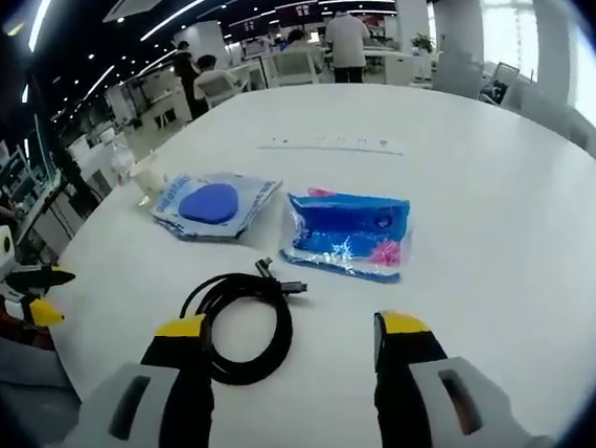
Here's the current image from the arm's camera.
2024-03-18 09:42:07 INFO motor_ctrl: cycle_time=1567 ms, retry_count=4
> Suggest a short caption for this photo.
Robot grippers over an office table
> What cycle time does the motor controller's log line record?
The log line records a cycle time of 1567 ms.
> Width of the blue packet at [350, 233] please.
Approximately 8.0 centimetres.
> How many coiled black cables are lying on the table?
One
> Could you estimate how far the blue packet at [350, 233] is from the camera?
Approximately 23.1 centimetres.
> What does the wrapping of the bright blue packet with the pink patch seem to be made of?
Shiny plastic
